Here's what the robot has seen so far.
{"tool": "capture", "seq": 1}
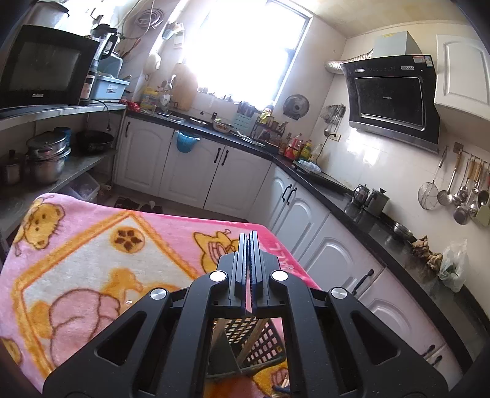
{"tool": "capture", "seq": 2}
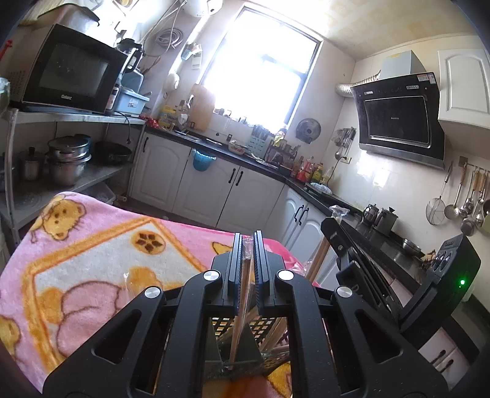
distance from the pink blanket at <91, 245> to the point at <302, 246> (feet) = 3.5
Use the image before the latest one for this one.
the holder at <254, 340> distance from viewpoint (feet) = 0.7
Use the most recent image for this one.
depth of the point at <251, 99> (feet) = 6.4
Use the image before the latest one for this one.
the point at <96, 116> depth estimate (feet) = 3.5
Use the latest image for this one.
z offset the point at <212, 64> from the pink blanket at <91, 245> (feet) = 4.8
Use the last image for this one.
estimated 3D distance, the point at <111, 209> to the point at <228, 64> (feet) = 6.7
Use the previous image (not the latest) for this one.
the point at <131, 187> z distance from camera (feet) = 4.6
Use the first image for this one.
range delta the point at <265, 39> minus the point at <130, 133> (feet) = 1.3
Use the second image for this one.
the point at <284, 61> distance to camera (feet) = 6.1
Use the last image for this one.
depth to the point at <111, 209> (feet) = 1.5
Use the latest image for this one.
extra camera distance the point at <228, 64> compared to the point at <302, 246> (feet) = 2.3
